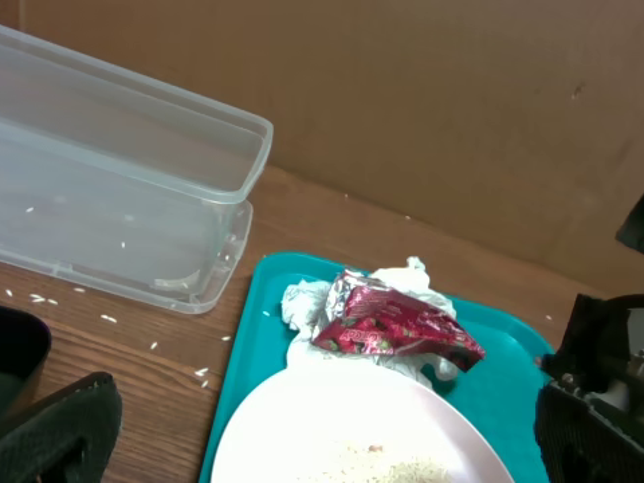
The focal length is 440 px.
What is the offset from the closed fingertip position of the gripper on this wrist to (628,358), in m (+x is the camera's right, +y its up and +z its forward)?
(0.133, -0.017, 0.091)

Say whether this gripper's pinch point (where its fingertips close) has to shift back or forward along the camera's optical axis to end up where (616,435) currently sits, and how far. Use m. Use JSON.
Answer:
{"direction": "back", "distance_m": 0.026}

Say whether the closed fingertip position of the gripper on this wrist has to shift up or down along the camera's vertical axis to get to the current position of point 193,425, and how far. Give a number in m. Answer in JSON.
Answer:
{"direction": "down", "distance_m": 0.074}

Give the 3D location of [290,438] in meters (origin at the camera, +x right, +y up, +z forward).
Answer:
(-0.018, -0.115, 0.254)

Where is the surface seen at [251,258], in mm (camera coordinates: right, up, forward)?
(-67, -16, 417)

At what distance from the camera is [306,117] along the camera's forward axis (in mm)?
578

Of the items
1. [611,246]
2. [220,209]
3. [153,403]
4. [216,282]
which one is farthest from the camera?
[611,246]

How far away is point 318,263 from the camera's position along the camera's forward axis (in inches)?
16.30

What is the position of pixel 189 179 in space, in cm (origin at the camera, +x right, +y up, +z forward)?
(-13.5, 6.4, 44.7)

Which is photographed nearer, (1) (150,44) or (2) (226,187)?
(2) (226,187)

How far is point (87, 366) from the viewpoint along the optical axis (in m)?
0.265

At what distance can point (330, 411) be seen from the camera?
0.919 ft

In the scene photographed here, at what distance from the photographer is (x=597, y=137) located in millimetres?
545

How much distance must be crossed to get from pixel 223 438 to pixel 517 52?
515 mm

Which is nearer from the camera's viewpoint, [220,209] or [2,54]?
[220,209]

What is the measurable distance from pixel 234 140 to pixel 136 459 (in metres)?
0.286

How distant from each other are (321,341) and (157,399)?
0.117 m

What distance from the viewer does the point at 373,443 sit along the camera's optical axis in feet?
0.883

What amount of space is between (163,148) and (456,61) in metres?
0.355

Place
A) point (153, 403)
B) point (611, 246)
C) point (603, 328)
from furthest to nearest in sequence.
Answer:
point (611, 246) → point (153, 403) → point (603, 328)

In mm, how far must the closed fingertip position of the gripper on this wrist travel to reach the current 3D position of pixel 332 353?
237

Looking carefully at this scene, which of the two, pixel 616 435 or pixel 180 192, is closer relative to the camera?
pixel 616 435

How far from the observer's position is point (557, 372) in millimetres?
206

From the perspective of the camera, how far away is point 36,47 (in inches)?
15.15

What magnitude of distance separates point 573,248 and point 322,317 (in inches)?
18.62

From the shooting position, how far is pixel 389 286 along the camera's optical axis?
0.334 metres

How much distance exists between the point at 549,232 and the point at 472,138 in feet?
0.608
